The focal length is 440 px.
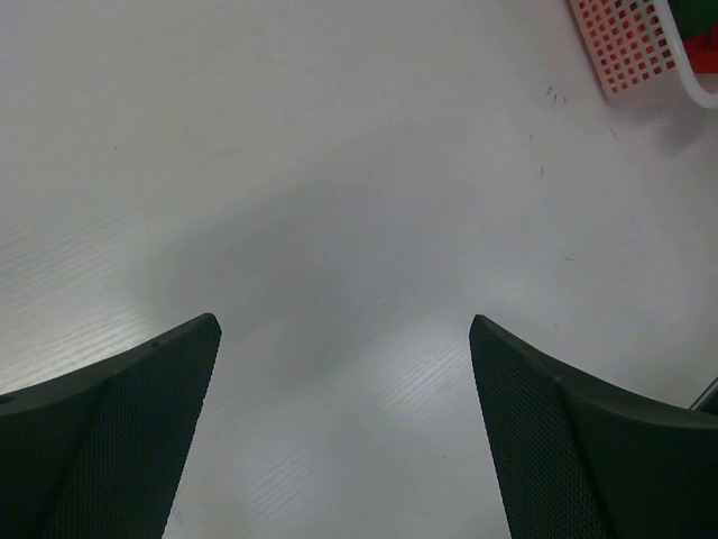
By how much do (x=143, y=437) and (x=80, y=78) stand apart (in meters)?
0.302

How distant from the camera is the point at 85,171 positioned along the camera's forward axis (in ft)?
0.982

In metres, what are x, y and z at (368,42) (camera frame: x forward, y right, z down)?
(0.383, 0.008, -0.202)

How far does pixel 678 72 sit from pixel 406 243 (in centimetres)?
28.5

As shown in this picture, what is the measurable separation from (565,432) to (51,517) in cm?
8.9

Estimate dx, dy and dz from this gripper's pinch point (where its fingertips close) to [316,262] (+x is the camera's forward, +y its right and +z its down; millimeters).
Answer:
(208, -28, -26)

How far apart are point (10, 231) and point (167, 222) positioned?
9.5 centimetres

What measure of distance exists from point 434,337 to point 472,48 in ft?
0.918

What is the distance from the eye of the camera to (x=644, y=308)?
499 millimetres

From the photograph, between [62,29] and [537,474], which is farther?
[62,29]

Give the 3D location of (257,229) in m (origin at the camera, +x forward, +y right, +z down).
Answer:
(0.341, -0.079, -0.034)

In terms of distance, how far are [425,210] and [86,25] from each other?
0.291m

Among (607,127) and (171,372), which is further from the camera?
(607,127)

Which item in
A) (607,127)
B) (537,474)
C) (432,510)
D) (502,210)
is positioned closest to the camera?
(537,474)

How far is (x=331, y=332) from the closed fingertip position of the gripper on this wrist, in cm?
21.4

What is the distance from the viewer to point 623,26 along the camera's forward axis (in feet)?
1.392

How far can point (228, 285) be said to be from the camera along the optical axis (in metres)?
0.331

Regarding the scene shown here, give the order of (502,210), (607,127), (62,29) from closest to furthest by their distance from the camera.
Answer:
(62,29)
(502,210)
(607,127)

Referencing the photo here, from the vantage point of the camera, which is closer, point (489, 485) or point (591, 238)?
point (489, 485)

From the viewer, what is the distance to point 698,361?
53.1cm

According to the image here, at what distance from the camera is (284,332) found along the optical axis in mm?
346

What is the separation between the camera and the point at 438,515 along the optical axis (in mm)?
390

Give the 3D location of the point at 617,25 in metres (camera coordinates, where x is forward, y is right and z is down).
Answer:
(0.429, 0.254, -0.244)

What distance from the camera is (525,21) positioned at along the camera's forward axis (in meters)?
0.451

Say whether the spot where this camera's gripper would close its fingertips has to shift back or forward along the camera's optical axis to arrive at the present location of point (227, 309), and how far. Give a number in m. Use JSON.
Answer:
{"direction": "forward", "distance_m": 0.181}

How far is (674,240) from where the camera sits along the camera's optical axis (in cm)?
52.3

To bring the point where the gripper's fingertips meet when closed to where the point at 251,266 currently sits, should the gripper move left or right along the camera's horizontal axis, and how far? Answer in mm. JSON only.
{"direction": "left", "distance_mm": 76}
